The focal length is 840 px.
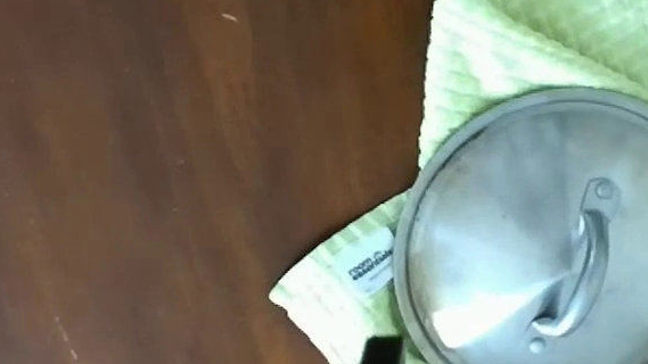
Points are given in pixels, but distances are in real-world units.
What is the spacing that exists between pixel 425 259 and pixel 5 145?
218mm

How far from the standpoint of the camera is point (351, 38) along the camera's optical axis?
0.437 metres

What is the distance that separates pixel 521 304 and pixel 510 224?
0.046 metres

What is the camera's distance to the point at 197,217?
1.514ft

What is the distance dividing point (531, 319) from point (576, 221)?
2.40 inches

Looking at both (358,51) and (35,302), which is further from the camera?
(35,302)

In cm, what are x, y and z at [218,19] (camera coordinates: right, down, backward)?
(-5.0, -7.8, -43.8)

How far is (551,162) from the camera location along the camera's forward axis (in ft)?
1.408

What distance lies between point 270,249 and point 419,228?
8.2 centimetres

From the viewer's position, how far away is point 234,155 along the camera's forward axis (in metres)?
0.453

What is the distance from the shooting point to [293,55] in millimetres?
440

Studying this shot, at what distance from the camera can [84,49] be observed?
44.3 centimetres

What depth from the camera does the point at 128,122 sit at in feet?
1.479

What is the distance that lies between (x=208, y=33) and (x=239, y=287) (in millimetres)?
134

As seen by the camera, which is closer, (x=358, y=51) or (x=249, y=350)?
(x=358, y=51)

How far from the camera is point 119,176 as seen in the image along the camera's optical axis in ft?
1.502

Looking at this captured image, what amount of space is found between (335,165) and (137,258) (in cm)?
11.7

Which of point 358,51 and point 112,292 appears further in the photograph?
point 112,292

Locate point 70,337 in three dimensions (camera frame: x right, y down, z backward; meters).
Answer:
(-0.135, 0.086, -0.479)

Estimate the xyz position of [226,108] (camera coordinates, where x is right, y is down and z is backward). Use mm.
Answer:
(-48, -36, -448)

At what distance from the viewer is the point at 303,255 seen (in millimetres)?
464
